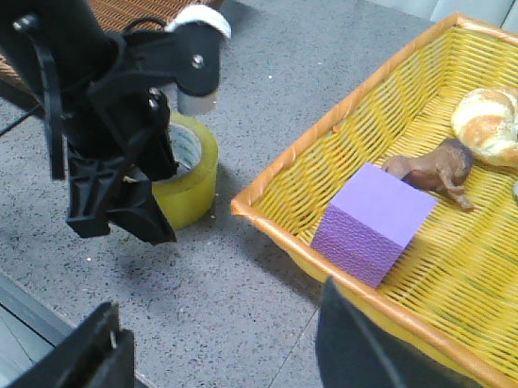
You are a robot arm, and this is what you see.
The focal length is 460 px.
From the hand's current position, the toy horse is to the right.
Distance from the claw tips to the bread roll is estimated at 42cm.
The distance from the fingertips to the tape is 28cm.
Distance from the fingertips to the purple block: 24cm.
